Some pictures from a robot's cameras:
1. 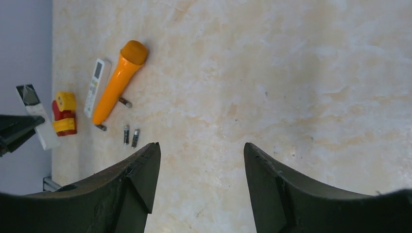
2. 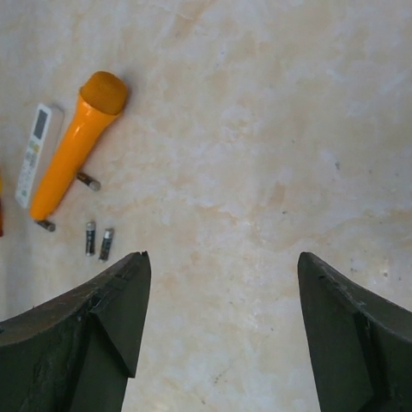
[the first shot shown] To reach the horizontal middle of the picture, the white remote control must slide right.
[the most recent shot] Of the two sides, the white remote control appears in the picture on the left.
